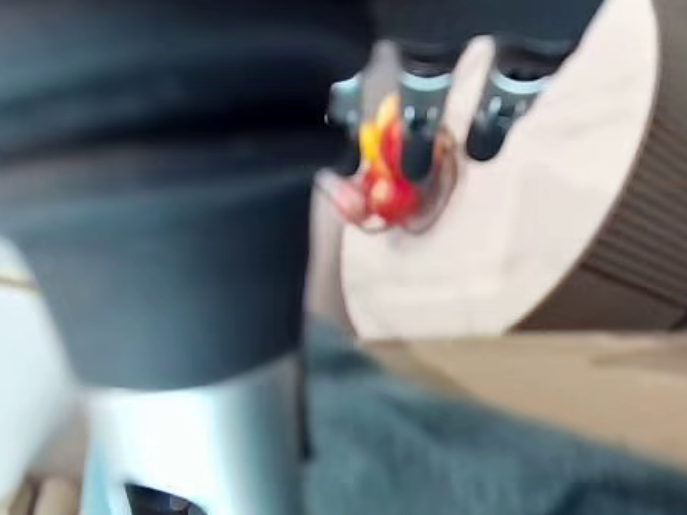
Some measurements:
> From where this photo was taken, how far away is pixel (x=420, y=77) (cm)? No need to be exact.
Around 14 cm.
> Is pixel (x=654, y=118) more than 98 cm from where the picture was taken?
No
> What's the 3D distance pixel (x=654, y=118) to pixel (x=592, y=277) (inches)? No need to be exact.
Approximately 7 in.
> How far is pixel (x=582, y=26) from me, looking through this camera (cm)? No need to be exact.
Around 10 cm.
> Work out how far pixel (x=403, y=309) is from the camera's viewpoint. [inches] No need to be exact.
I'd say 28 in.
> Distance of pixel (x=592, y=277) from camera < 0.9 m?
Yes
